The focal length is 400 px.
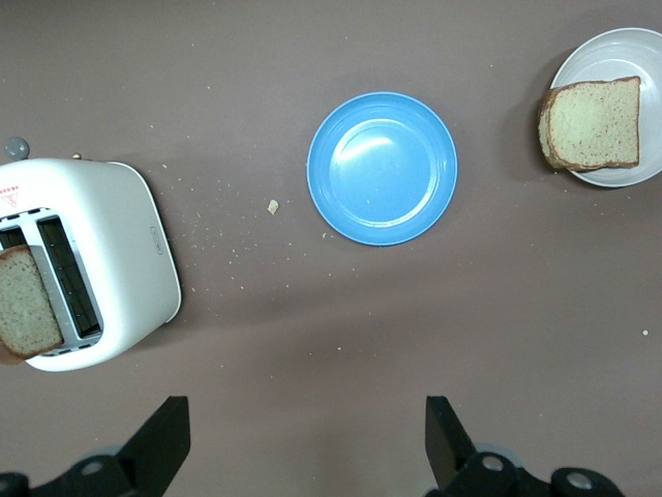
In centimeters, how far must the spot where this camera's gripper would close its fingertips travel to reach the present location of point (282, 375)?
45.1

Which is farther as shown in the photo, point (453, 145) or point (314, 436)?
point (314, 436)

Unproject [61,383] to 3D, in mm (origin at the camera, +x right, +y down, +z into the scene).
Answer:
(-408, 196, 594)

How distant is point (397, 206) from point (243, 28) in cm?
30.9

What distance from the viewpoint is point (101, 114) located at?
535mm

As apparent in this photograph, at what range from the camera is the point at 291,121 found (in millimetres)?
539

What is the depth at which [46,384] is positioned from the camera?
0.594 metres

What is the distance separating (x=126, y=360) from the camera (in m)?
0.589

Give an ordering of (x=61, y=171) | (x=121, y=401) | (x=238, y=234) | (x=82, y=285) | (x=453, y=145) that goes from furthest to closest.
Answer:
(x=121, y=401), (x=238, y=234), (x=453, y=145), (x=82, y=285), (x=61, y=171)

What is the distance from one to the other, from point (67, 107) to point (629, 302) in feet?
2.737

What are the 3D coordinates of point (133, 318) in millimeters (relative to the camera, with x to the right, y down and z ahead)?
(-218, 72, 435)

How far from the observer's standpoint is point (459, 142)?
1.788 ft

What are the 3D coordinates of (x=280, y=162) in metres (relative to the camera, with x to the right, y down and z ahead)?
(-0.073, -0.123, 0.547)

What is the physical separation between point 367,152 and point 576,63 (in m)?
0.296

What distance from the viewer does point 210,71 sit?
1.732ft

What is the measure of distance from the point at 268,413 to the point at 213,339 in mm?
141

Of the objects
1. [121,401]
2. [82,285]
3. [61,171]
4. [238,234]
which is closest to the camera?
[61,171]

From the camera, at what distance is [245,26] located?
520 millimetres

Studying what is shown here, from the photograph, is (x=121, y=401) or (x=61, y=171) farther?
(x=121, y=401)

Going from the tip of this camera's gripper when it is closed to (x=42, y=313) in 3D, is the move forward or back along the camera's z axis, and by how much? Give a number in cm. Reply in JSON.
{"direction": "forward", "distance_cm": 24.0}

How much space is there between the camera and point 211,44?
52.3 cm

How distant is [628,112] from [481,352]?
0.374m

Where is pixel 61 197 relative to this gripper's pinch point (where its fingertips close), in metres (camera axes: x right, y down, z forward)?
(-0.260, -0.117, 0.229)

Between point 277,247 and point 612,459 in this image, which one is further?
point 612,459

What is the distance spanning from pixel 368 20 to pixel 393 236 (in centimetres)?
28.5

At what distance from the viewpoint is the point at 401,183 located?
0.543 metres

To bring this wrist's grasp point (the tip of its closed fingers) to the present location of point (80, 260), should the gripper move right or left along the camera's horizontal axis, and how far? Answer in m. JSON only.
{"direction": "left", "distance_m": 0.247}
